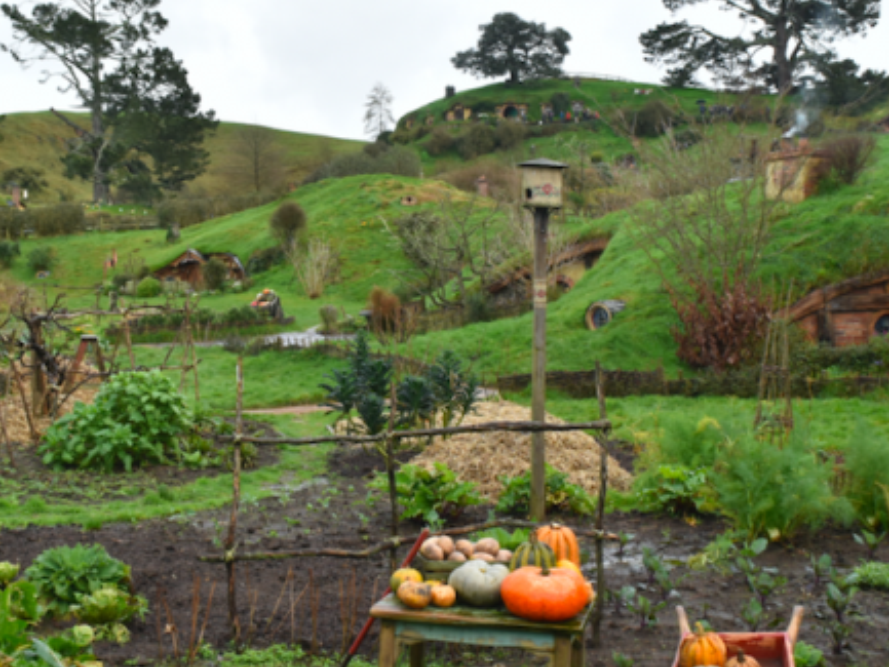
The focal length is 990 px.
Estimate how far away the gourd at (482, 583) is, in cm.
424.6
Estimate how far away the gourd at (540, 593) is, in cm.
405.5
